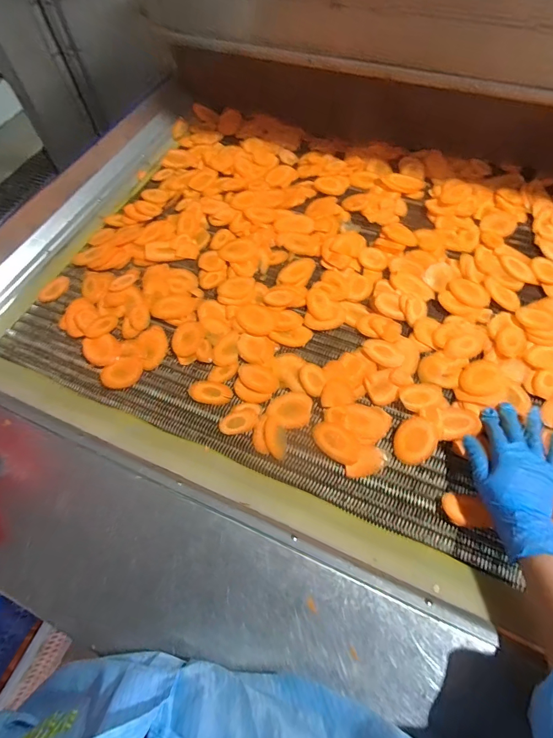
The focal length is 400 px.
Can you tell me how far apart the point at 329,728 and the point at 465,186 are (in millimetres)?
882

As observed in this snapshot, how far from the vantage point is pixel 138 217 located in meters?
0.80

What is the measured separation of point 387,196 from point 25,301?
736mm

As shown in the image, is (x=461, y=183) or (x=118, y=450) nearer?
(x=118, y=450)

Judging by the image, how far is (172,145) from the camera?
0.93 metres

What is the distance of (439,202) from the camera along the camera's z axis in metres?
0.79

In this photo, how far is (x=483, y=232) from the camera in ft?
2.44

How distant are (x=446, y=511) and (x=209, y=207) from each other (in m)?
0.70

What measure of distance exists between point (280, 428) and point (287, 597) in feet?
0.73

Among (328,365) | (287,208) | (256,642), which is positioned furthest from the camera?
(287,208)

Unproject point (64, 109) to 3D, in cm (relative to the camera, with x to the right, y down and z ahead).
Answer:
(-71.3, -87.2, 133.3)

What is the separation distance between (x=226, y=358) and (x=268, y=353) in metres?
0.07

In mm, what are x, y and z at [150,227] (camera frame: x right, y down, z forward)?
(-252, -283, 792)

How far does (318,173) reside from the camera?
0.86 metres

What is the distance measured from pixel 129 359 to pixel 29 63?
117.9 cm

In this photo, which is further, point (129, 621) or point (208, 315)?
point (208, 315)

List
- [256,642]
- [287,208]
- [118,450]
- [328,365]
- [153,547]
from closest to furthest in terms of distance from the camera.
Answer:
[256,642], [153,547], [118,450], [328,365], [287,208]

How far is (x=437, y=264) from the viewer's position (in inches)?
27.81

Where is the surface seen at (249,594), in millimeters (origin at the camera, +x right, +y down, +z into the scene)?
(-30, 254, 447)

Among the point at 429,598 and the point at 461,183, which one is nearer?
the point at 429,598

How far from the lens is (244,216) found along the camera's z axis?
796 millimetres

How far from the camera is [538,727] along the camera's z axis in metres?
0.32

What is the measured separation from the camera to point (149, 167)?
892 millimetres
